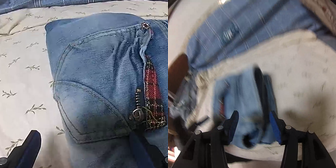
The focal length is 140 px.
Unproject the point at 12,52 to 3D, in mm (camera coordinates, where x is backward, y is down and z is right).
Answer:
(-259, -65, -141)

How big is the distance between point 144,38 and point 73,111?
0.107 meters

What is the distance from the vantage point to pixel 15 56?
9.62 inches

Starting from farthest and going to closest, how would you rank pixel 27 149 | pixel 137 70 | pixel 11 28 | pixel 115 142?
pixel 11 28, pixel 137 70, pixel 115 142, pixel 27 149

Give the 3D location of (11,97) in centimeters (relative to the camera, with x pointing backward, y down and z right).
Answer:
(-18.1, 1.7, -10.1)

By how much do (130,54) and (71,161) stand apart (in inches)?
4.83

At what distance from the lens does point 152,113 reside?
113 millimetres

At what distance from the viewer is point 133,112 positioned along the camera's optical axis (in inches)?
4.55

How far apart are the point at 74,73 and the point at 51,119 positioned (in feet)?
0.195

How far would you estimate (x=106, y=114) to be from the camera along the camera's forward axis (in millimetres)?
117

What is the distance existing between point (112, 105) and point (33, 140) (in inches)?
2.73

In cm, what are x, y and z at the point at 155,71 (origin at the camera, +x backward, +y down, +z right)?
(-13.1, -1.4, 7.1)

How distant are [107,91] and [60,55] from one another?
2.69 inches

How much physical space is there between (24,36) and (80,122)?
0.874 ft

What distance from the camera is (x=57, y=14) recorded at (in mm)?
340

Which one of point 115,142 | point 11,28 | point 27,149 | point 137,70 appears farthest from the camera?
point 11,28

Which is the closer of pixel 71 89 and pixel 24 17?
pixel 71 89

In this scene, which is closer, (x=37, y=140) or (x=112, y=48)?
(x=37, y=140)

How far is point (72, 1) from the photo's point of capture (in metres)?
0.373

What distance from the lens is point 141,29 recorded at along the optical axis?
146 millimetres

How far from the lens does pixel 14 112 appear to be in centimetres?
16.5

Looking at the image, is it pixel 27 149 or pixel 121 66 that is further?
pixel 121 66

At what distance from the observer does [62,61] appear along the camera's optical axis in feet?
0.501
